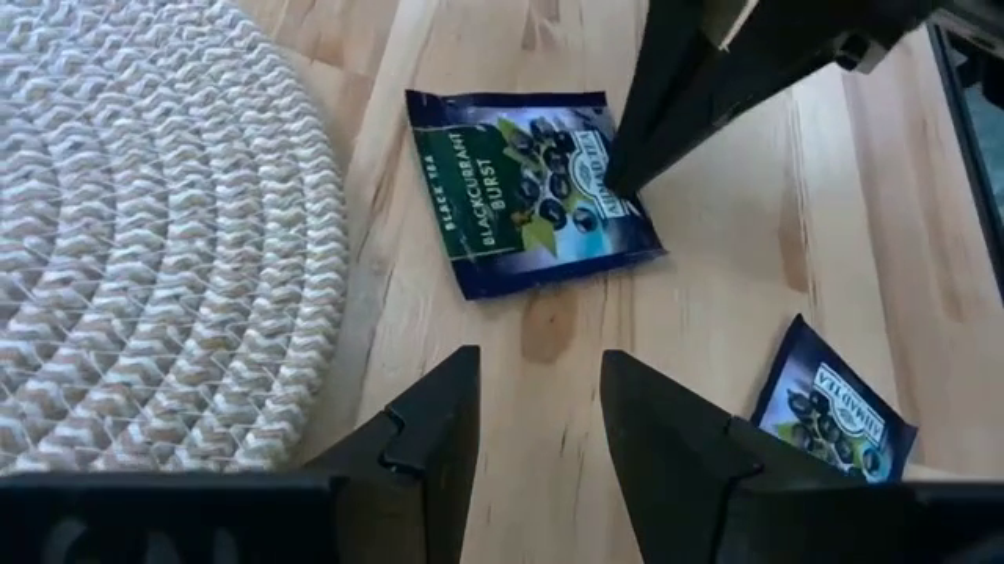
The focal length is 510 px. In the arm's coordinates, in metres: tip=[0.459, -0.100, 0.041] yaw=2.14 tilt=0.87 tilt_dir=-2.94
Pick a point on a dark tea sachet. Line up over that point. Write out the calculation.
Dark tea sachet: pixel (538, 229)
Where the gripper would land: (499, 403)
Gap right in the image ≈ 0.010 m
Gap up in the image ≈ 0.053 m
Image right, in the arm's axes = (cos(yaw), sin(yaw)) = (cos(2.14), sin(2.14)) = (-0.539, 0.842)
Image up, in the arm's axes = (-sin(yaw), cos(yaw)) = (-0.842, -0.539)
Move = gap right × image right + gap up × image up = 0.010 × (-0.539, 0.842) + 0.053 × (-0.842, -0.539) = (-0.050, -0.020) m
Target = tip + move = (0.459, -0.100) + (-0.050, -0.020) = (0.409, -0.120) m
Distance to move = √((-0.050)² + (-0.020)²) = 0.054 m
Lined up before moving (within 0.02 m)? 0.054 ≥ 0.02, so no
